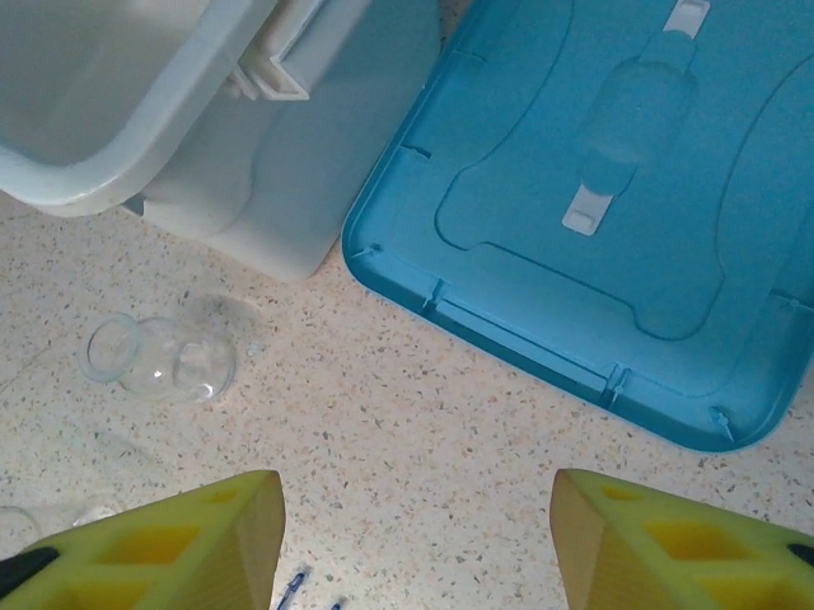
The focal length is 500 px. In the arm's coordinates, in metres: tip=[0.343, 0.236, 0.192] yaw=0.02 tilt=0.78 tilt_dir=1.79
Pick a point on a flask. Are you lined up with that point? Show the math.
Flask: at (159, 359)
Spot straight below the gripper: (482, 475)
Error right in the picture ≈ -0.160 m
Error up in the picture ≈ 0.059 m
Picture right, in the arm's axes = (cos(yaw), sin(yaw)) = (cos(0.02), sin(0.02)) = (1.000, 0.020)
Picture up, in the arm's axes = (-sin(yaw), cos(yaw)) = (-0.020, 1.000)
Move = error right · picture right + error up · picture up = -0.160 · (1.000, 0.020) + 0.059 · (-0.020, 1.000) = (-0.161, 0.056) m
Goal = tip + move = (0.343, 0.236) + (-0.161, 0.056) = (0.182, 0.292) m
Distance to move = √((-0.161)² + 0.056²) = 0.170 m
Lined up (within 0.02 m)? 0.170 ≥ 0.02, so no
